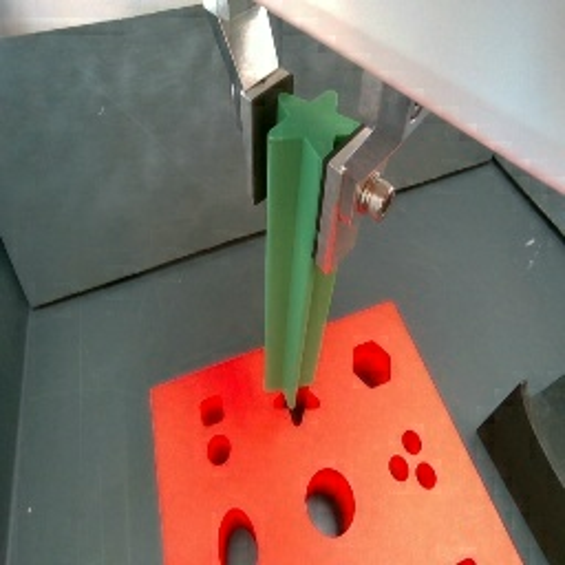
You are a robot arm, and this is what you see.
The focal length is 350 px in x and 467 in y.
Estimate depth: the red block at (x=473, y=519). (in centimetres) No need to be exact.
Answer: 24cm
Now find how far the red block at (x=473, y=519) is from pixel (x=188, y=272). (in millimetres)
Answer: 327mm
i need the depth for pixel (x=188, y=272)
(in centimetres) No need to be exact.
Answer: 41cm
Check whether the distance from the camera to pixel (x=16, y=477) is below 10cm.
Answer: no
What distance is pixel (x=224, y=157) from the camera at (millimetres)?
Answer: 412mm
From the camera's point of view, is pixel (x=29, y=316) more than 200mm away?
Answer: yes
